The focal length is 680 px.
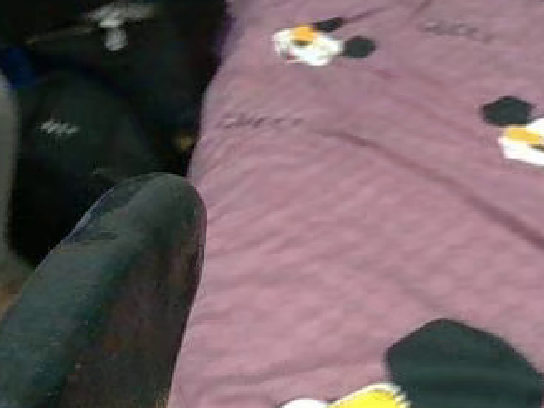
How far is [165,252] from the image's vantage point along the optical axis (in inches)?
3.40

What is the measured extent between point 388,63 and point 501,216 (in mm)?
299

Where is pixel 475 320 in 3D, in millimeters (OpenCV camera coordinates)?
(146, 85, 479)

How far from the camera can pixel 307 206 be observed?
622 mm

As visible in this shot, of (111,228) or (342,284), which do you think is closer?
(111,228)

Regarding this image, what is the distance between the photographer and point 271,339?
20.31 inches

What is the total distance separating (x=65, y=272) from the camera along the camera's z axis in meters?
0.07

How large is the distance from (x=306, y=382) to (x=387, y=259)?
0.13 metres

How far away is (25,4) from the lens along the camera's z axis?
109.2 cm

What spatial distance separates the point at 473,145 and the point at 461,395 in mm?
276

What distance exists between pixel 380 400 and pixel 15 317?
41.1cm

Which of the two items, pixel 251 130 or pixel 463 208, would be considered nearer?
pixel 463 208

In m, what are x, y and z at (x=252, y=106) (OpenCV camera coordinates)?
(-0.022, -0.112, 0.784)

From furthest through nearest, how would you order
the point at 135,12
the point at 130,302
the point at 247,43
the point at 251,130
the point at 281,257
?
the point at 135,12 > the point at 247,43 > the point at 251,130 > the point at 281,257 > the point at 130,302

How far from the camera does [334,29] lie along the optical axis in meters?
0.87

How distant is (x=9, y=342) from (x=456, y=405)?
0.41 m

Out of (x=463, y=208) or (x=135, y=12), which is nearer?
(x=463, y=208)

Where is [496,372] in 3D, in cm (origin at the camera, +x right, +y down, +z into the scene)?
(14.9, 11.2, 44.0)

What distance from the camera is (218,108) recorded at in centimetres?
81.3

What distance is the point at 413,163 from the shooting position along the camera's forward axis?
2.061 ft

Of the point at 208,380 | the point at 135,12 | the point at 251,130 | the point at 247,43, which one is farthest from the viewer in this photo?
the point at 135,12

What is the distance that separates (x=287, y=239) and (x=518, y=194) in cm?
20.3

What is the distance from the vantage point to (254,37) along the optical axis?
900 millimetres
